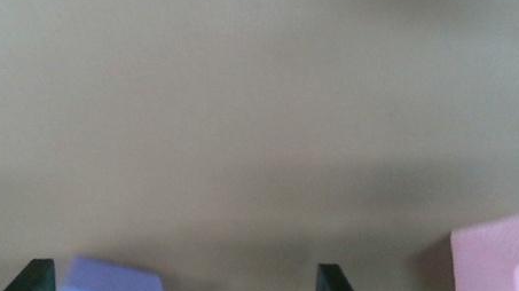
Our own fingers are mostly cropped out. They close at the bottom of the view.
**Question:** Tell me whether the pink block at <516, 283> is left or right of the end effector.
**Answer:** right

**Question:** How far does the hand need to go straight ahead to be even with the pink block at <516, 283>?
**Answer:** 103 mm

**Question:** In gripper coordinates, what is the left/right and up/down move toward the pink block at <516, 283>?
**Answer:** right: 196 mm, down: 50 mm

